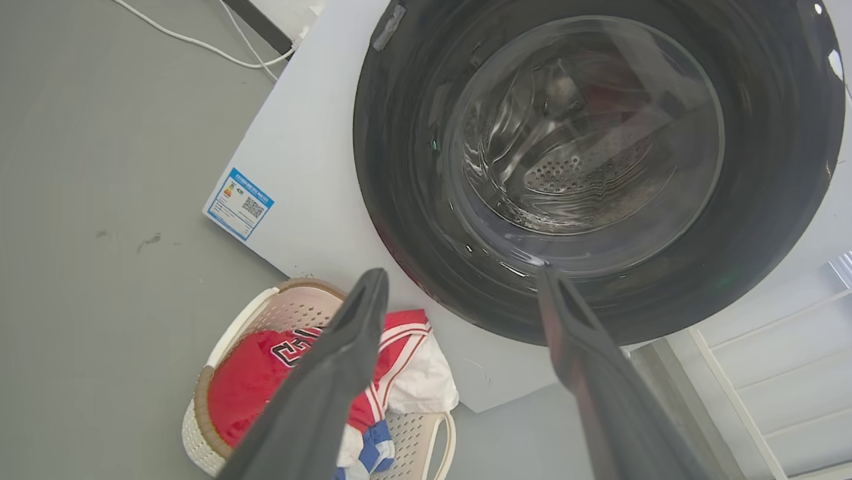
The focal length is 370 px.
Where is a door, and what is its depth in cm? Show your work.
Position in the image: (778, 180)
Endpoints: (356, 167), (833, 167)
Size in pixels = 833 - 356 = 477 px
True size ≈ 48.5 cm
Depth = focal length × true size / size in pixels = 370 × 48.5 / 477 = 37.6 cm
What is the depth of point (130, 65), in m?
0.644
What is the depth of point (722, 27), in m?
0.311
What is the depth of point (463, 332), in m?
0.616
